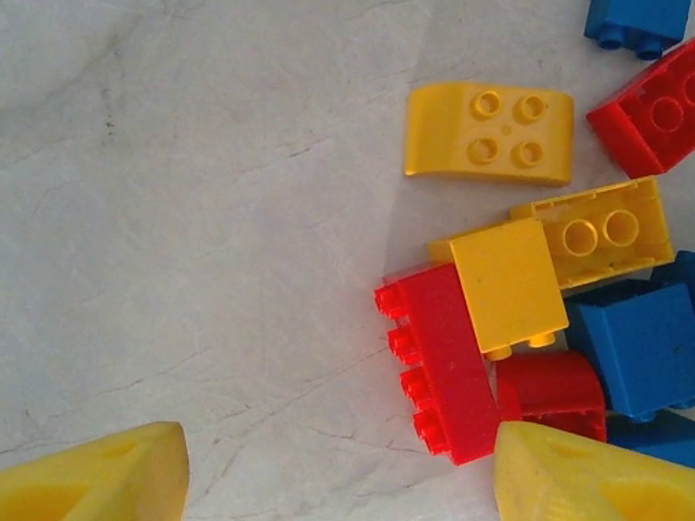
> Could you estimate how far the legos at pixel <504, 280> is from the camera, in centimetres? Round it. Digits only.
18
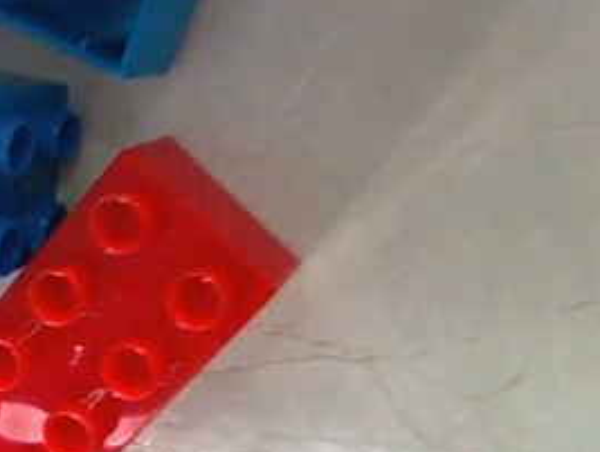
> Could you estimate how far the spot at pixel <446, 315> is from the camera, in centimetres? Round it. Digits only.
15
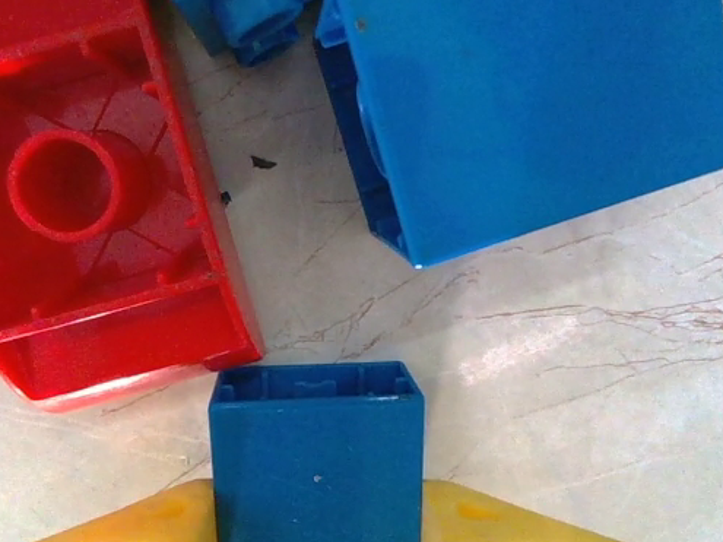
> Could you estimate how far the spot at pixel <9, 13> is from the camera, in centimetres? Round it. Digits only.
6
